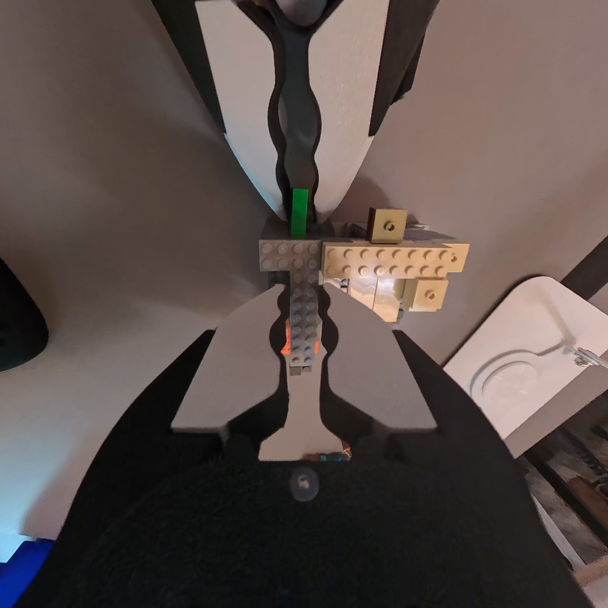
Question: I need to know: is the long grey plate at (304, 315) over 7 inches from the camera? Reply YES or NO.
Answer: NO

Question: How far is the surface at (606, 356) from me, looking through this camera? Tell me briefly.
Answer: Roughly 12.1 inches from the viewpoint.

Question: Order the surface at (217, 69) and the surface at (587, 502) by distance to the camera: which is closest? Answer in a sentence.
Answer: The surface at (217, 69) is in front.

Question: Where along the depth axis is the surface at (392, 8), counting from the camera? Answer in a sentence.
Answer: The depth is 3.2 inches.

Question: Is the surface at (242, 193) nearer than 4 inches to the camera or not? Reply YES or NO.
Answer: NO

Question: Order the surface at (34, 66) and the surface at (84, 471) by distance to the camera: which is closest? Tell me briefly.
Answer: Closer: the surface at (34, 66)

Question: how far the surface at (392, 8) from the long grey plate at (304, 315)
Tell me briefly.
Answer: Close to 4.9 inches.

